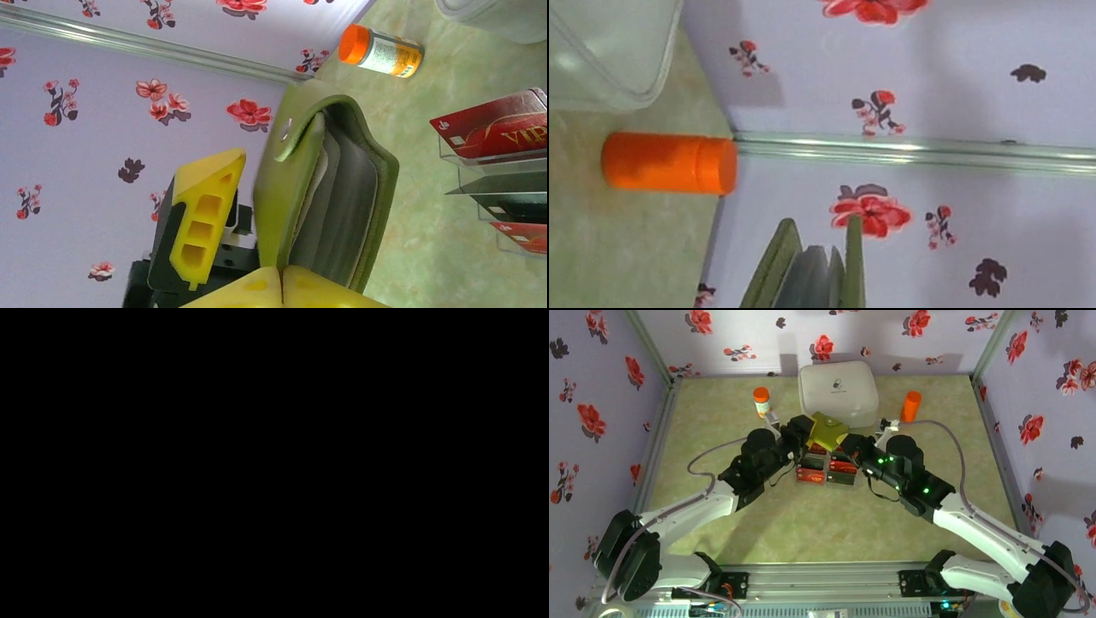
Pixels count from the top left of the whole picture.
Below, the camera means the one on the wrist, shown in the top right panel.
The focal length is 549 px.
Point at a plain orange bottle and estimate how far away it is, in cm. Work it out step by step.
Location: (669, 163)
Endpoints: (600, 158), (735, 167)
Size in the image = √((735 − 600)² + (167 − 158)²) = 135 px
Actual size ≈ 11.9 cm
Depth = focal length × actual size / size in the image = 549 × 11.9 / 135 = 48.4 cm
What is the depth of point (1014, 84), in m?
0.700
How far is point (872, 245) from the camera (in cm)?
80.3
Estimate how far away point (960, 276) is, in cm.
77.3
